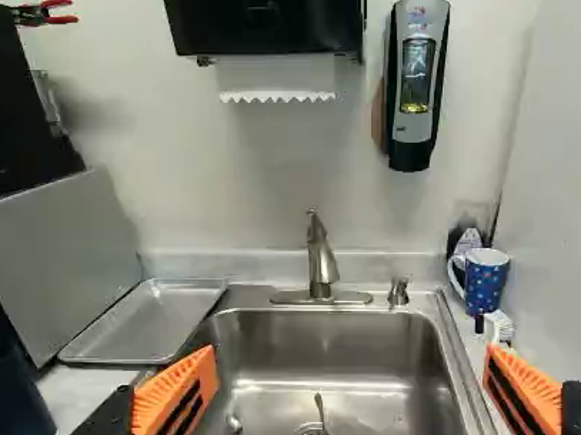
The patterned blue mug at pixel (488, 287) and the spot at (561, 325) differ in depth, and the closer of them is the spot at (561, 325).
The camera sees the spot at (576, 159) at a depth of 0.457 m.
Comparing the spot at (90, 186) with the spot at (150, 244), the nearer to the camera is the spot at (90, 186).
Comparing how far the spot at (254, 350) and the spot at (548, 317) are from the camera, the nearer is the spot at (548, 317).
The distance separating the patterned blue mug at pixel (488, 287) and the spot at (548, 317) is roughly 0.167 m.
Measured from the camera, the spot at (199, 186) is 0.933 m away.
